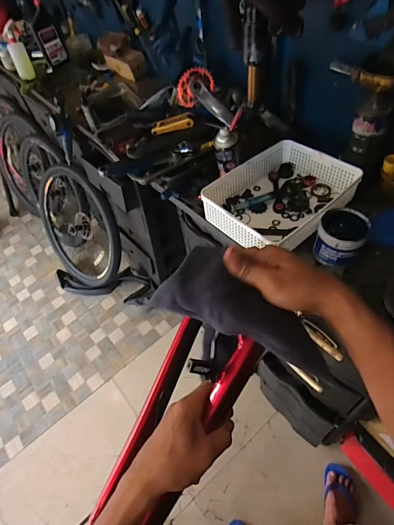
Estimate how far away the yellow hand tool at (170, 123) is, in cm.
100.1
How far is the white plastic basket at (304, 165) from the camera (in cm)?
83.7
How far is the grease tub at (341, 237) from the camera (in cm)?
74.4
